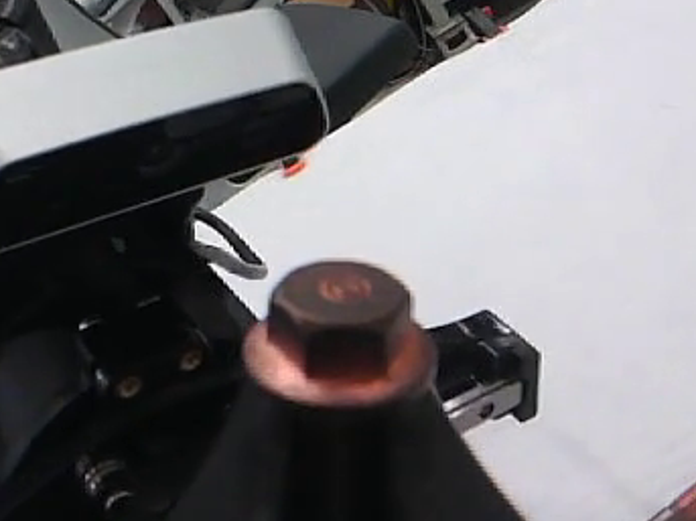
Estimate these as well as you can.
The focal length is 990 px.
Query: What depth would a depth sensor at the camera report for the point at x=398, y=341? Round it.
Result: 9 centimeters
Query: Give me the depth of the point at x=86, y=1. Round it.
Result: 249 centimeters
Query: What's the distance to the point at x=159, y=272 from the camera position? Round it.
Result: 19 centimeters
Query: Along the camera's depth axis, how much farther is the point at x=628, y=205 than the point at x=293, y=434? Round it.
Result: 37 centimeters
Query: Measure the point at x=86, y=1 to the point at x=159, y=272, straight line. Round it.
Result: 248 centimeters
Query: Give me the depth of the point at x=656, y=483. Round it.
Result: 35 centimeters
